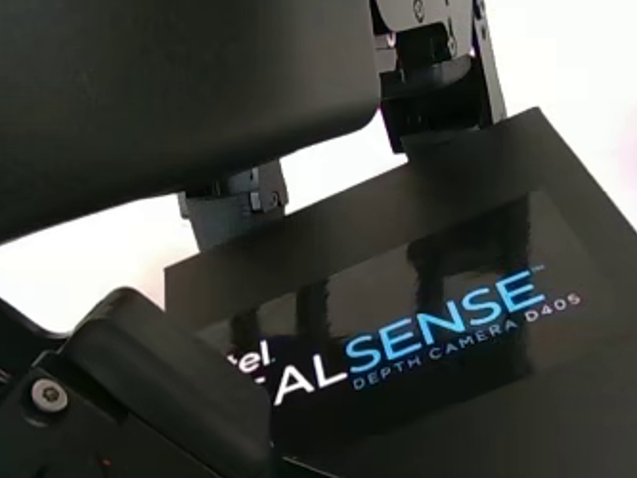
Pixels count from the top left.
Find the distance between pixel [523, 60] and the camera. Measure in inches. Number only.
12.3
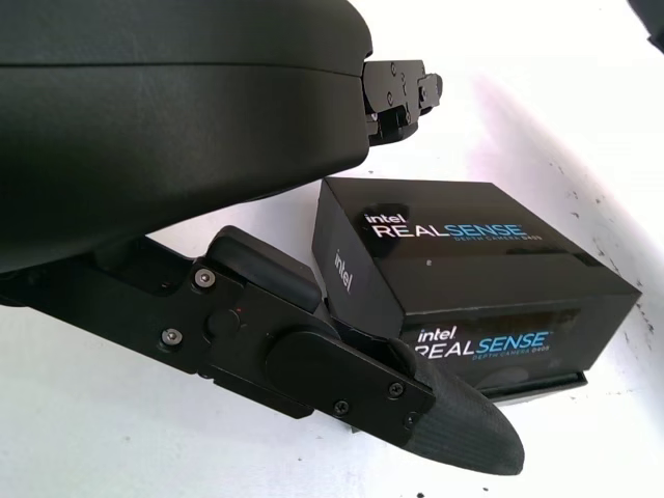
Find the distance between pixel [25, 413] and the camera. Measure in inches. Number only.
5.7
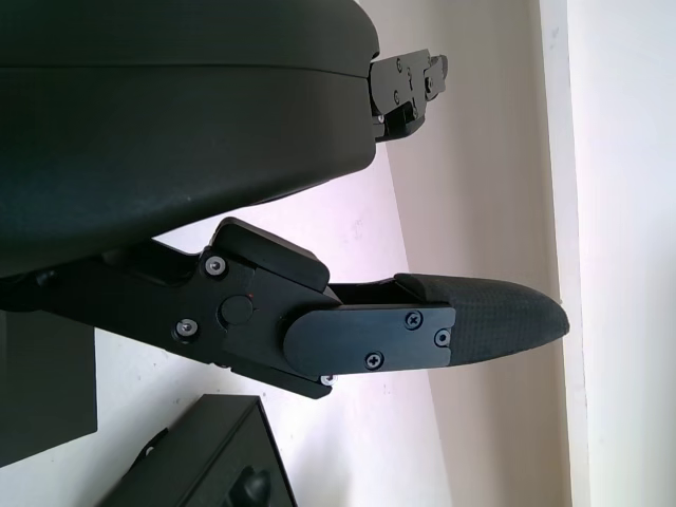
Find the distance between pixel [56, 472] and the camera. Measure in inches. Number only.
6.0
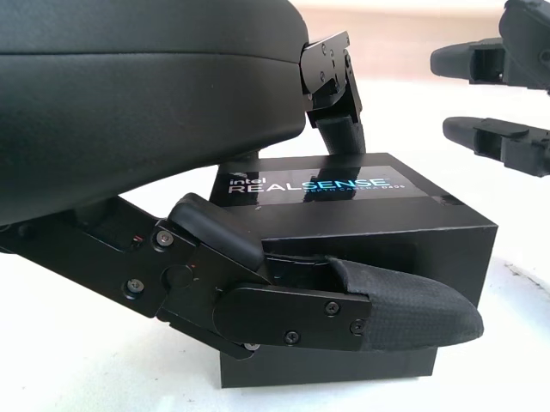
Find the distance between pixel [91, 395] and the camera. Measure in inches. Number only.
5.3
